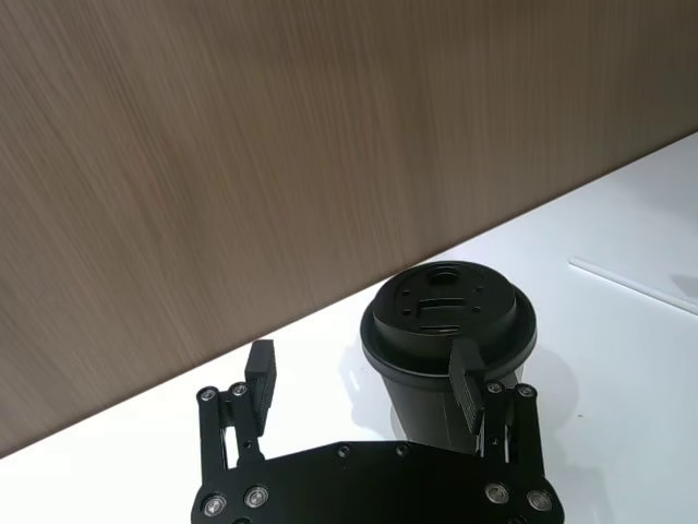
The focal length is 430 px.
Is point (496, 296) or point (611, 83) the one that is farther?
point (611, 83)

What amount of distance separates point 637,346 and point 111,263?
15.22 inches

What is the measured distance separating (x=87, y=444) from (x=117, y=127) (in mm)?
232

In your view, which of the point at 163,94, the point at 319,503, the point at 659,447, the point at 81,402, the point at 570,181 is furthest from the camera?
the point at 570,181

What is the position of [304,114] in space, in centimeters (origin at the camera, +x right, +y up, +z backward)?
(-3.6, 11.1, -33.7)

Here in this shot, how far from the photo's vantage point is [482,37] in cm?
38.2

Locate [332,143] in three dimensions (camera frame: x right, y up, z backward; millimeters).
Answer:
(-16, 92, -356)

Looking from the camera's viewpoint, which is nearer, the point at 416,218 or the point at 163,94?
the point at 163,94

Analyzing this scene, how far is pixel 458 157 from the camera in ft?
1.380

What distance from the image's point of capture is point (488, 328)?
0.192m

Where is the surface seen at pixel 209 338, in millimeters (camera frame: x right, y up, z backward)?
(-123, -73, -376)

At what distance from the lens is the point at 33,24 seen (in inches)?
9.75

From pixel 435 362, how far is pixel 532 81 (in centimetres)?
35.3

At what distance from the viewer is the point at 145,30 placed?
0.273 metres

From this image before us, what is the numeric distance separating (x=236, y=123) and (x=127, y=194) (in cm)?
9.2

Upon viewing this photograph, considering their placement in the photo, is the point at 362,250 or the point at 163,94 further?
the point at 362,250

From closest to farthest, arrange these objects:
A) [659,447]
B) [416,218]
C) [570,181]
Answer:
1. [659,447]
2. [416,218]
3. [570,181]

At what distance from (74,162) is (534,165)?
434 millimetres

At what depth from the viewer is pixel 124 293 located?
0.326 metres

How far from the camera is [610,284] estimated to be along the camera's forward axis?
0.365m

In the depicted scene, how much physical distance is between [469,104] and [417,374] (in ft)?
0.981

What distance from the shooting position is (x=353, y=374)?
0.340 m

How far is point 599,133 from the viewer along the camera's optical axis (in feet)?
1.645
